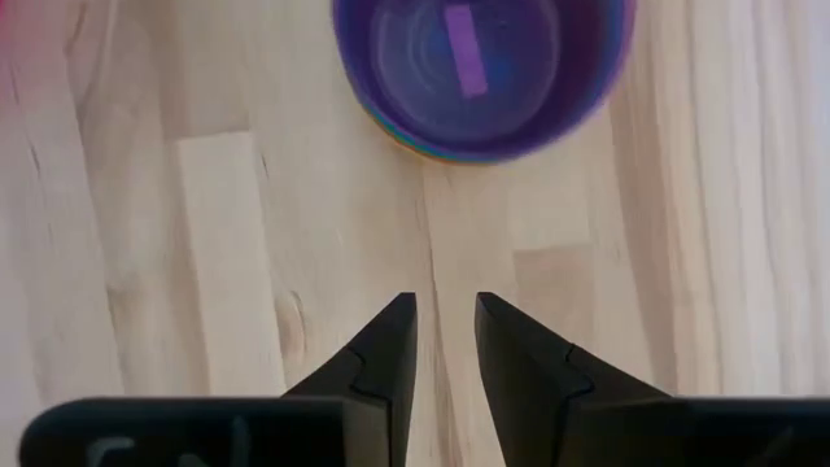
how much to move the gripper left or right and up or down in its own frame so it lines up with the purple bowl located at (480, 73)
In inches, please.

right 0.9 inches; up 2.3 inches

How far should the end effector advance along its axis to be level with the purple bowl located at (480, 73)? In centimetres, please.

around 12.6 centimetres

